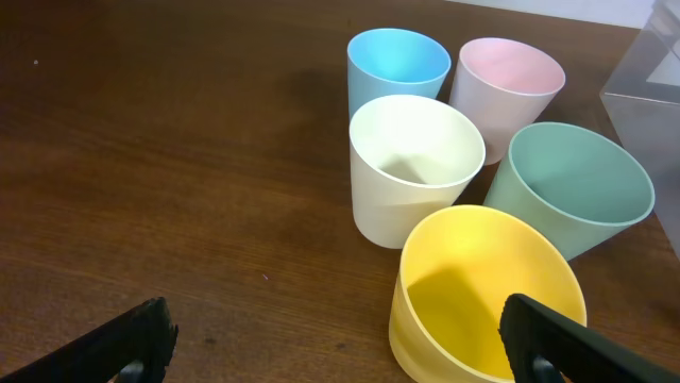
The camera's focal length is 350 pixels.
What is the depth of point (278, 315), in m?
0.212
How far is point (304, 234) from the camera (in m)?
0.250
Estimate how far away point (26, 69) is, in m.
0.355
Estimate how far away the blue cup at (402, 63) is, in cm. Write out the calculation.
Actual span ~ 7.7 cm
Endpoints: (348, 76), (447, 53)
Span in pixels = sqrt((447 - 348)**2 + (76 - 53)**2) = 102 px
Distance from the camera = focal length * actual span / span in pixels = 350 * 7.7 / 102 = 26.4 cm
